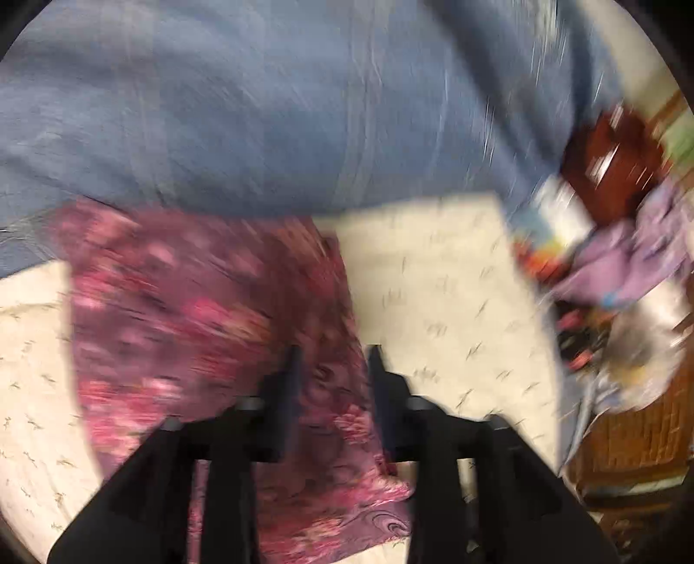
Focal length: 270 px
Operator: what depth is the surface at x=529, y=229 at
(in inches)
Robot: 13.7
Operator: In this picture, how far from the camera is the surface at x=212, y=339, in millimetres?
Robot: 155
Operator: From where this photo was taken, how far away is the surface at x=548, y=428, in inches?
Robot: 9.9
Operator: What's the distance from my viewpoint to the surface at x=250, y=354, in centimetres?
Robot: 16.8
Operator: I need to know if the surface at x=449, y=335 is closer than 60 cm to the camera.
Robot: Yes
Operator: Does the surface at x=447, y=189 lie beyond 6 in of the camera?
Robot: Yes
